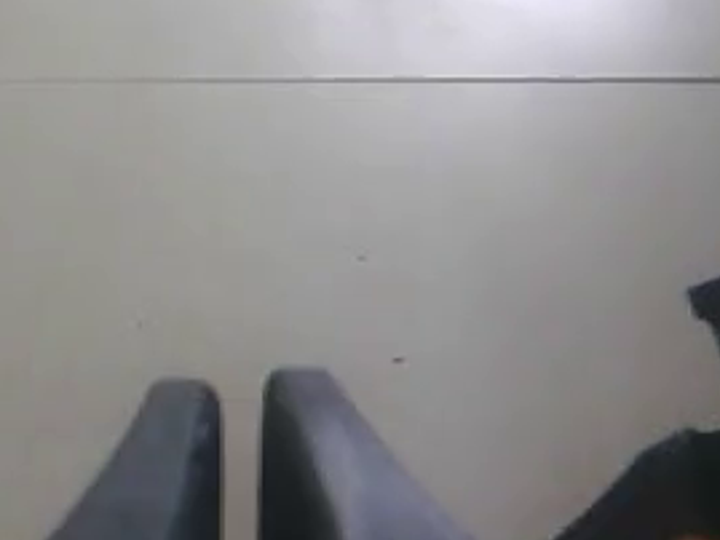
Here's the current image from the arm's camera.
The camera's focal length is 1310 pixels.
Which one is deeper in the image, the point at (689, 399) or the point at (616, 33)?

point at (616, 33)

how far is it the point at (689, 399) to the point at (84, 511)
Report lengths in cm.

45.5

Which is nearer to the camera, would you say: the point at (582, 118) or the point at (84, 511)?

point at (84, 511)

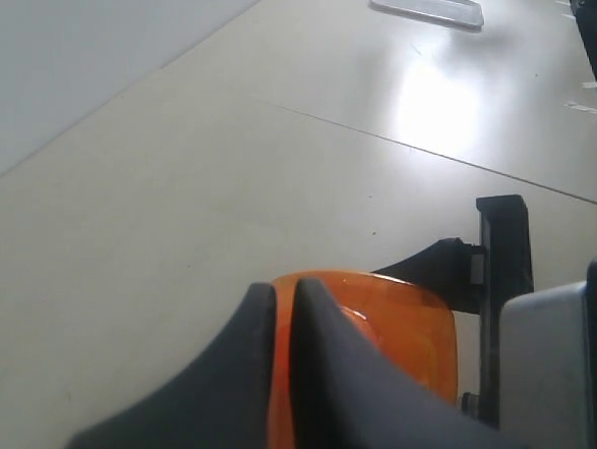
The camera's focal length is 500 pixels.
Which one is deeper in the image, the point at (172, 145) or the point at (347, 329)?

point at (172, 145)

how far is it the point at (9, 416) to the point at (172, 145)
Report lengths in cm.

34.6

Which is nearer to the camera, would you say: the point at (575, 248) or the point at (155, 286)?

point at (155, 286)

